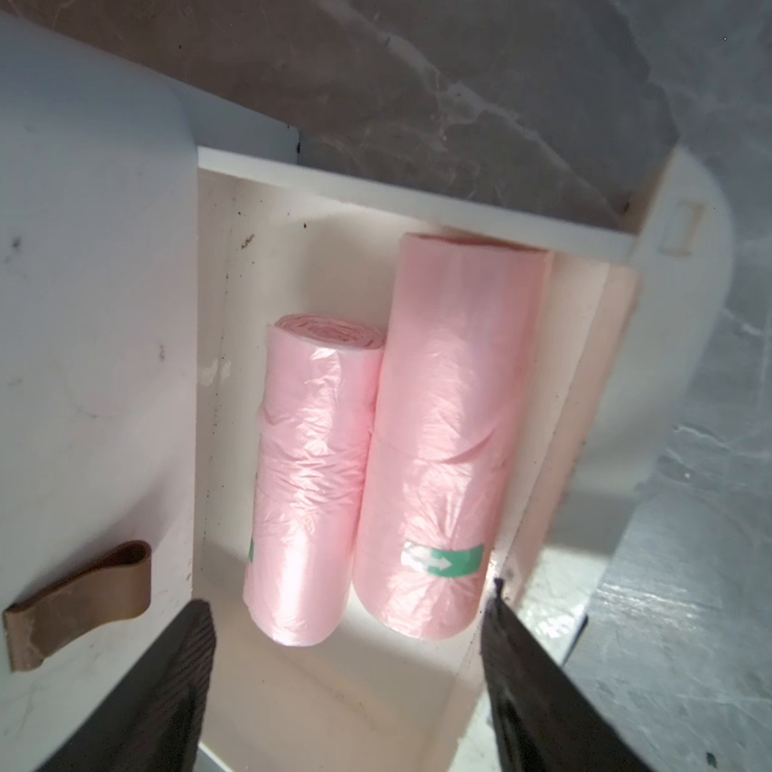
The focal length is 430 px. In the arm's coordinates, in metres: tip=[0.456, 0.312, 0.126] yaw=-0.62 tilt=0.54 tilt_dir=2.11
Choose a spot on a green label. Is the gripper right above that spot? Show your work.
Green label: pixel (441, 561)
Spot straight below the gripper: (426, 504)
Error right in the picture ≈ 0.005 m
Error up in the picture ≈ -0.020 m
Picture right, in the arm's axes = (cos(yaw), sin(yaw)) = (cos(-0.62), sin(-0.62)) = (0.814, -0.581)
Picture up, in the arm's axes = (-sin(yaw), cos(yaw)) = (0.581, 0.814)
Move = error right × picture right + error up × picture up = 0.005 × (0.814, -0.581) + (-0.020) × (0.581, 0.814) = (-0.008, -0.019) m
Goal = tip + move = (0.456, 0.312) + (-0.008, -0.019) = (0.448, 0.293) m
Length of the move = √((-0.008)² + (-0.019)²) = 0.021 m
Lined up (within 0.02 m)? 0.021 ≥ 0.02, so no
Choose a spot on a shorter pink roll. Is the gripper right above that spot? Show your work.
Shorter pink roll: pixel (312, 468)
Spot straight below the gripper: (426, 504)
Error right in the picture ≈ -0.044 m
Error up in the picture ≈ 0.002 m
Picture right, in the arm's axes = (cos(yaw), sin(yaw)) = (cos(-0.62), sin(-0.62)) = (0.814, -0.581)
Picture up, in the arm's axes = (-sin(yaw), cos(yaw)) = (0.581, 0.814)
Move = error right × picture right + error up × picture up = -0.044 × (0.814, -0.581) + 0.002 × (0.581, 0.814) = (-0.035, 0.027) m
Goal = tip + move = (0.456, 0.312) + (-0.035, 0.027) = (0.421, 0.339) m
Length of the move = √((-0.035)² + 0.027²) = 0.044 m
Lined up (within 0.02 m)? 0.044 ≥ 0.02, so no
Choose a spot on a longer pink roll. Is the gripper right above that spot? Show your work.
Longer pink roll: pixel (448, 413)
Spot straight below the gripper: (426, 504)
Error right in the picture ≈ 0.004 m
Error up in the picture ≈ 0.030 m
Picture right, in the arm's axes = (cos(yaw), sin(yaw)) = (cos(-0.62), sin(-0.62)) = (0.814, -0.581)
Picture up, in the arm's axes = (-sin(yaw), cos(yaw)) = (0.581, 0.814)
Move = error right × picture right + error up × picture up = 0.004 × (0.814, -0.581) + 0.030 × (0.581, 0.814) = (0.021, 0.022) m
Goal = tip + move = (0.456, 0.312) + (0.021, 0.022) = (0.477, 0.334) m
Length of the move = √(0.021² + 0.022²) = 0.030 m
Lined up (within 0.02 m)? 0.030 ≥ 0.02, so no
